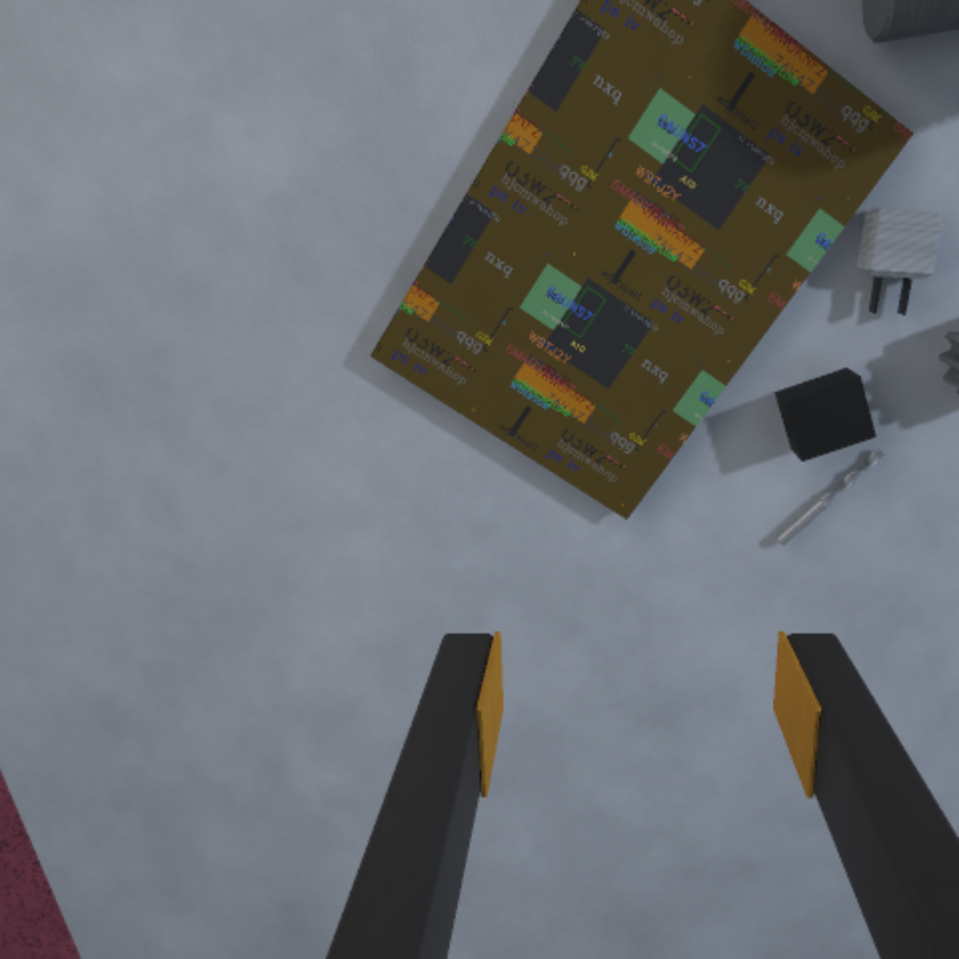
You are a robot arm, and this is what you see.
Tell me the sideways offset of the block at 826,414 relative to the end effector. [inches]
Right by 3.7 in
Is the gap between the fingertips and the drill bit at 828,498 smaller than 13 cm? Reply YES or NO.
NO
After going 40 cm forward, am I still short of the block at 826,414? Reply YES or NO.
NO
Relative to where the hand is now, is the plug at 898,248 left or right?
Right
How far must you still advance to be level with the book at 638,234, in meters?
Roughly 0.234 m
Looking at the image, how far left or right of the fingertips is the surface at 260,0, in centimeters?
Left by 14.1 cm
